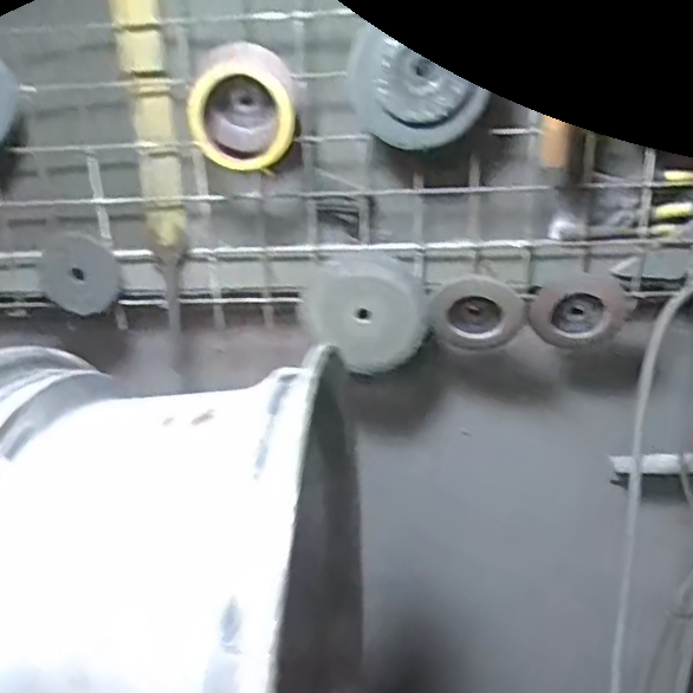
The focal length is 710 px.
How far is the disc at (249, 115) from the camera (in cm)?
68.1
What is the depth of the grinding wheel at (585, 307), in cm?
74.2
